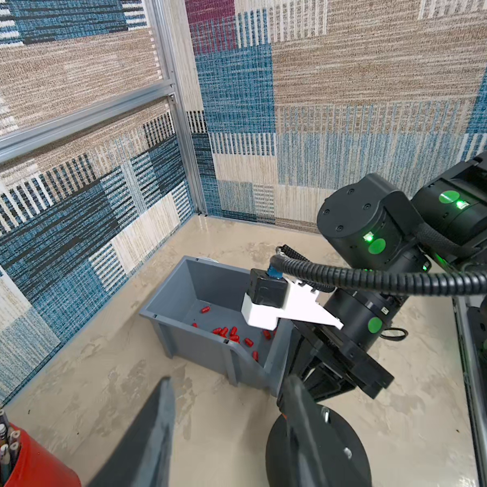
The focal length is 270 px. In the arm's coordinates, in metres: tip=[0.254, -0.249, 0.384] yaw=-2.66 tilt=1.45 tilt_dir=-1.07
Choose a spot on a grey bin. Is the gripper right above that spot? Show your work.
Grey bin: at (192, 352)
Where the gripper would land: below the image
Error right in the image ≈ -0.124 m
Error up in the image ≈ 0.246 m
Image right, in the arm's axes = (cos(yaw), sin(yaw)) = (cos(-2.66), sin(-2.66)) = (-0.886, -0.463)
Image up, in the arm's axes = (-sin(yaw), cos(yaw)) = (0.463, -0.886)
Move = error right · image right + error up · image up = -0.124 · (-0.886, -0.463) + 0.246 · (0.463, -0.886) = (0.224, -0.161) m
Target = tip + move = (0.254, -0.249) + (0.224, -0.161) = (0.478, -0.410) m
Distance to move = √(0.224² + (-0.161)²) = 0.276 m
Lined up (within 0.02 m)? 0.276 ≥ 0.02, so no
